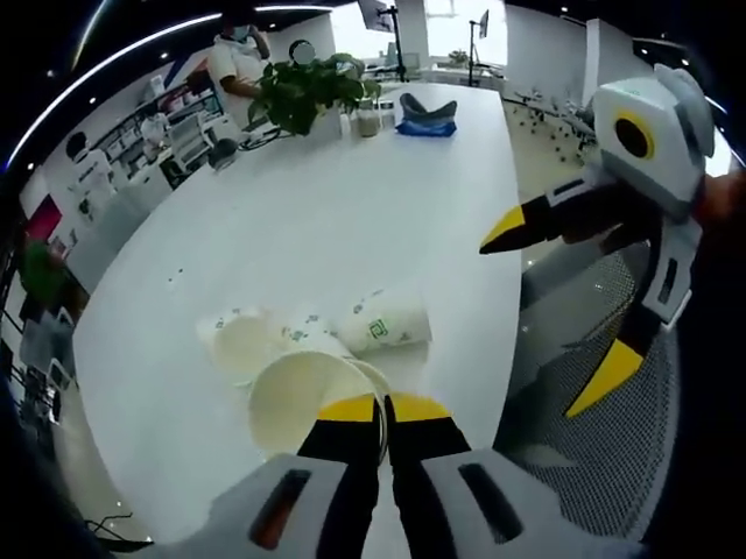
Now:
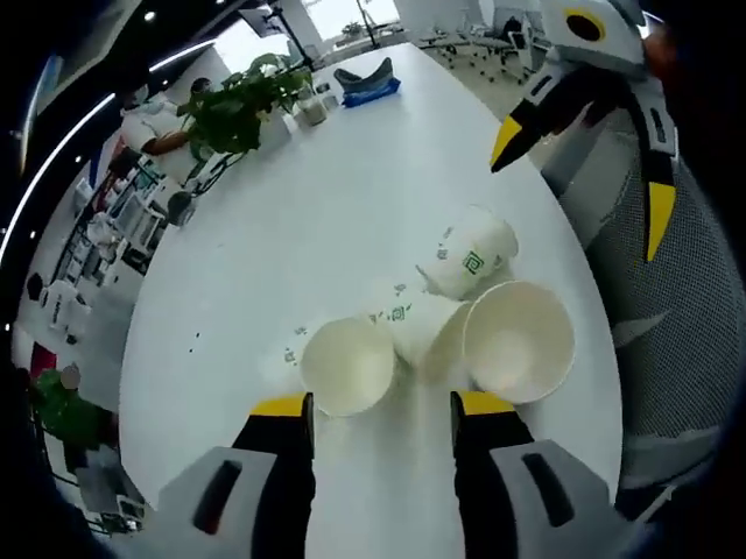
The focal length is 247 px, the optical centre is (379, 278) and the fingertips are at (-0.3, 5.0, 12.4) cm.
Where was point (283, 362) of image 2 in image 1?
[213, 327]
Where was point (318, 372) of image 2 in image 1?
[228, 345]
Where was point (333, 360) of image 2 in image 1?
[238, 343]
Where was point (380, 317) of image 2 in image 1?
[287, 331]
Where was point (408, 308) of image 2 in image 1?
[305, 336]
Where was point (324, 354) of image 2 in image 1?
[236, 335]
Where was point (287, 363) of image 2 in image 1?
[215, 329]
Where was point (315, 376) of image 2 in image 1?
[224, 347]
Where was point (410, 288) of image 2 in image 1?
[320, 322]
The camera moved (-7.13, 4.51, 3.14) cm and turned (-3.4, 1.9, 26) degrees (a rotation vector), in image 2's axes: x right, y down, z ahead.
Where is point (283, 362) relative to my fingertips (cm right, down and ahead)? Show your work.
Same point in image 1: (213, 327)
Lens distortion: too large to triangulate
Estimated depth ≈ 20.0 cm
Right of the camera ≈ -8.5 cm
Down from the camera ≈ 7.5 cm
From the fingertips = (right, down, depth) − fingertips = (-8.5, 7.5, 20.0) − (-0.3, 5.0, 12.4) = (-8.2, 2.5, 7.6) cm
If I closed now, would that point be between the fingertips? no
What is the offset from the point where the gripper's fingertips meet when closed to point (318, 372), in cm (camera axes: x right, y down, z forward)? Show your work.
Same point in image 1: (228, 345)
Lens distortion: too large to triangulate
Estimated depth ≈ 16.9 cm
Right of the camera ≈ -4.4 cm
Down from the camera ≈ 6.9 cm
From the fingertips = (right, down, depth) − fingertips = (-4.4, 6.9, 16.9) − (-0.3, 5.0, 12.4) = (-4.1, 1.9, 4.5) cm
If I closed now, would that point be between the fingertips? no
